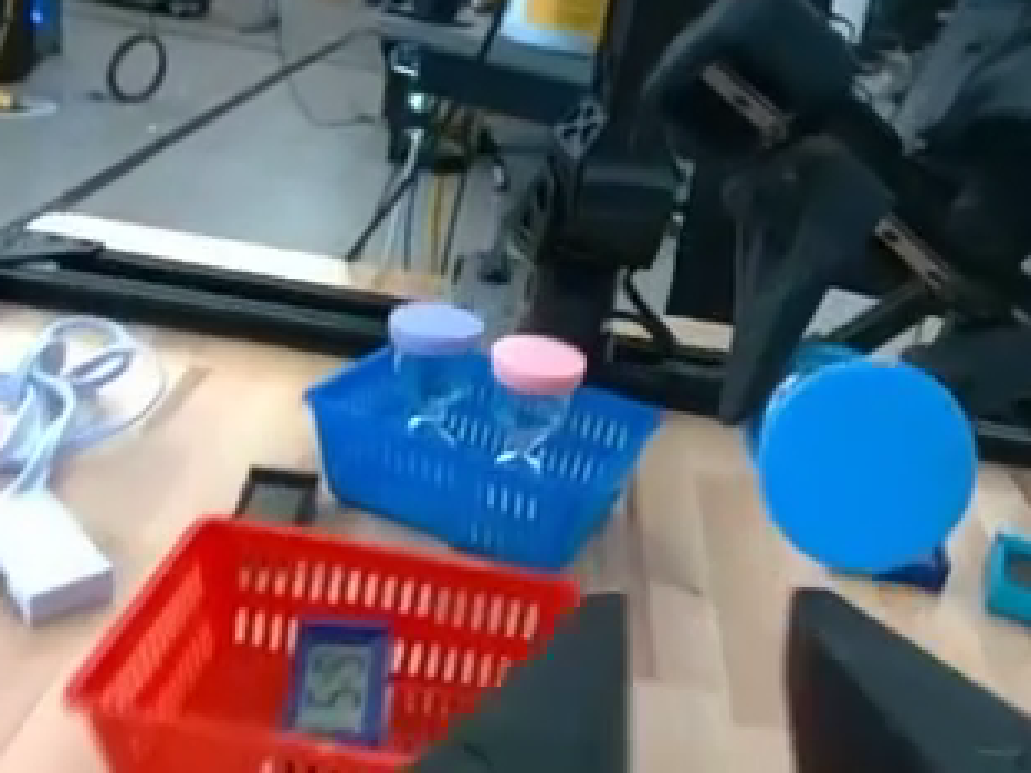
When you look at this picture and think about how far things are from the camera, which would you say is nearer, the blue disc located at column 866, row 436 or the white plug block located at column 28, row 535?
In the comparison between the blue disc located at column 866, row 436 and the white plug block located at column 28, row 535, the closer to the camera is the blue disc.
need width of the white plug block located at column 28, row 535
The breadth of the white plug block located at column 28, row 535 is about 1.4 in.
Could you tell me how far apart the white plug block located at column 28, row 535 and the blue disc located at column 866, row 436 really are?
The segment joining the white plug block located at column 28, row 535 and the blue disc located at column 866, row 436 has a length of 14.7 in.
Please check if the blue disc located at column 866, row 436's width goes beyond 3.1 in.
No
